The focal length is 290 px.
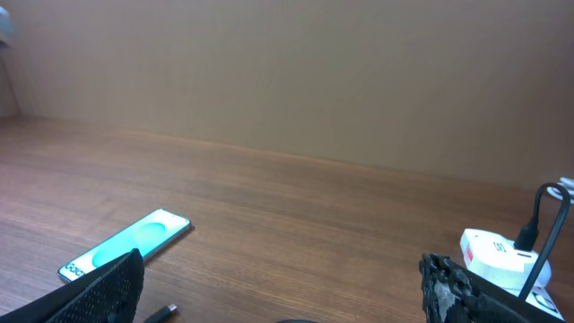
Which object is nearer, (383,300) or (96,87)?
(383,300)

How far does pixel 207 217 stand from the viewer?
17.12 inches

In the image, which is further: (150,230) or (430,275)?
(150,230)

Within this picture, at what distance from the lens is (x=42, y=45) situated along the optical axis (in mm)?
754

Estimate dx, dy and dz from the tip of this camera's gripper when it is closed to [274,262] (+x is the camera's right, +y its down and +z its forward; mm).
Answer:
(-11, 90, 262)

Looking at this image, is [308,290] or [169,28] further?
[169,28]

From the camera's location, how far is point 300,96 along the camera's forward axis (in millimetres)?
610

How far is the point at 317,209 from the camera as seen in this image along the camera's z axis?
1.528 feet

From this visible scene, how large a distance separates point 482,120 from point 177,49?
642 mm

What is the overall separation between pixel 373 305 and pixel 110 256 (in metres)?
0.308

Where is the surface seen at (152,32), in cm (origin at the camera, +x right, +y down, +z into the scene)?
(-29.8, -28.9, 65.1)

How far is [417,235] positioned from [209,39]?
546mm

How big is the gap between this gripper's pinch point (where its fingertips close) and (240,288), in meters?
0.253

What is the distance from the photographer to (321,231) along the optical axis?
0.416 m

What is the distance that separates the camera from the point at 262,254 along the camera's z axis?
1.212ft

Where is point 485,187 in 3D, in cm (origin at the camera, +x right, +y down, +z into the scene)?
(38.3, 5.1, 54.8)

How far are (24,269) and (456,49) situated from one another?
0.696 m

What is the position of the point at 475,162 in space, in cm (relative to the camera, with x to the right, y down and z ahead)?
(37.3, 0.4, 56.2)

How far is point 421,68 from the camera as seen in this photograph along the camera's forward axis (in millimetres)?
526

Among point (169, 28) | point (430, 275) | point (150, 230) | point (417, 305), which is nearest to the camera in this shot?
point (430, 275)

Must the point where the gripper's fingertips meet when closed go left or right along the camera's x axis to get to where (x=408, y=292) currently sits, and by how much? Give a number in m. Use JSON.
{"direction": "right", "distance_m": 0.139}

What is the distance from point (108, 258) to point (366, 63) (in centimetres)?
51.6

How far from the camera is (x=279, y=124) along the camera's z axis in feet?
2.128

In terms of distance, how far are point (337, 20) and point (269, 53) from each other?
147mm

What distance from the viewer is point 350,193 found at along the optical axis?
514 millimetres

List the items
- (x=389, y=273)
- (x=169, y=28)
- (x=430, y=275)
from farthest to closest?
(x=169, y=28)
(x=389, y=273)
(x=430, y=275)

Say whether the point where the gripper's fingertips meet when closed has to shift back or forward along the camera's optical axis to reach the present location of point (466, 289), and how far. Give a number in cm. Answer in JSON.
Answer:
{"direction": "back", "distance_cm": 2.1}
